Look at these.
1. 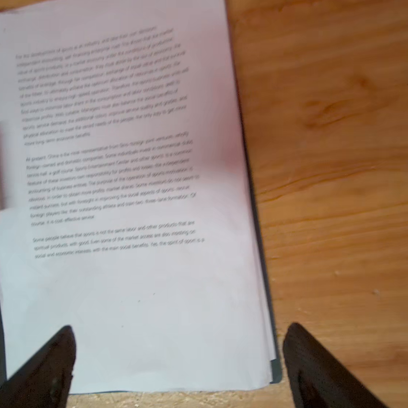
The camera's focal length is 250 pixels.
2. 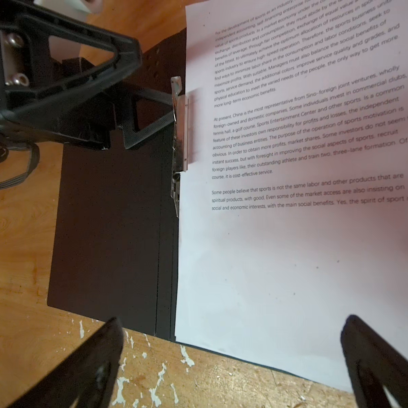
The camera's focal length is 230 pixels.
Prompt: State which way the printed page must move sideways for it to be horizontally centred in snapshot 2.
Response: left

